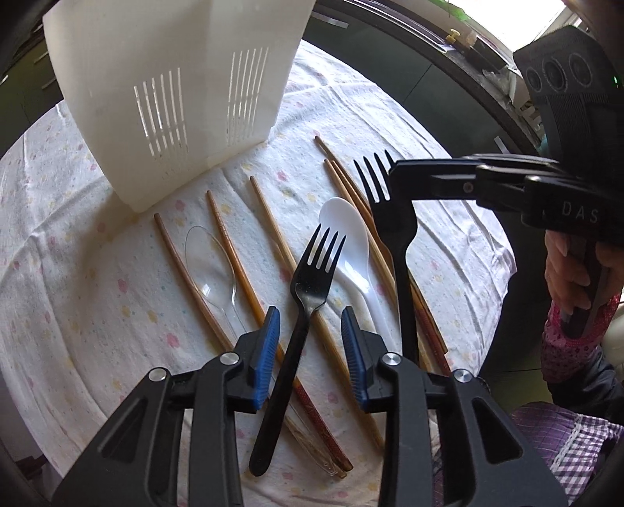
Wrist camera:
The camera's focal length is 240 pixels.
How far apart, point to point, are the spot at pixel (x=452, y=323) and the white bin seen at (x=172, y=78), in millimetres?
about 268 millimetres

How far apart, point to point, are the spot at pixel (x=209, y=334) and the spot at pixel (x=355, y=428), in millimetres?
about 119 millimetres

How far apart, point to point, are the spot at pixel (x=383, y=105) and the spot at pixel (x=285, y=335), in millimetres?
about 313 millimetres

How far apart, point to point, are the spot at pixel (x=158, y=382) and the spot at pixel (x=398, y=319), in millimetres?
about 163 millimetres

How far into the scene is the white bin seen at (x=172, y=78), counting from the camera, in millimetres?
about 74 millimetres

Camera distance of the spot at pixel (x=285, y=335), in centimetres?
about 14.6 centimetres

